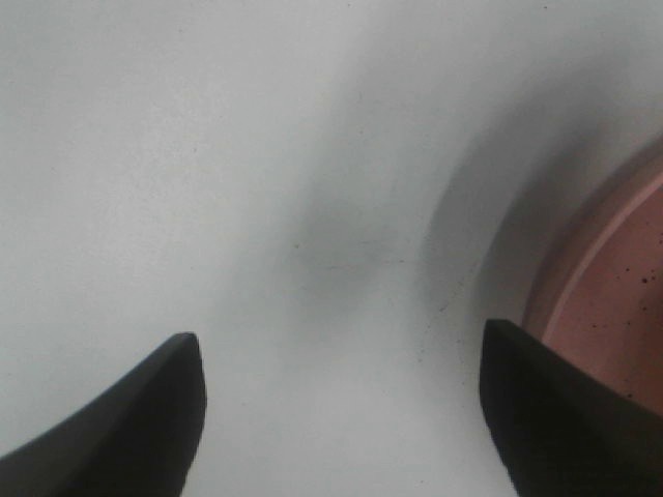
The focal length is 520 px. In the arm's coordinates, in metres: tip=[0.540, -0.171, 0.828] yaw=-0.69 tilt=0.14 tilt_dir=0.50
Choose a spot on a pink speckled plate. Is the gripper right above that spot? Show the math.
Pink speckled plate: at (595, 305)
Spot straight below the gripper: (331, 298)
Error right in the image ≈ 0.090 m
Error up in the image ≈ -0.001 m
Image right, in the arm's axes = (cos(yaw), sin(yaw)) = (cos(-0.69), sin(-0.69)) = (0.771, -0.637)
Image up, in the arm's axes = (-sin(yaw), cos(yaw)) = (0.637, 0.771)
Move = error right · image right + error up · image up = 0.090 · (0.771, -0.637) + (-0.001) · (0.637, 0.771) = (0.069, -0.058) m
Target = tip + move = (0.540, -0.171) + (0.069, -0.058) = (0.609, -0.229) m
Distance to move = √(0.069² + (-0.058)²) = 0.090 m
Lined up (within 0.02 m)? 0.090 ≥ 0.02, so no
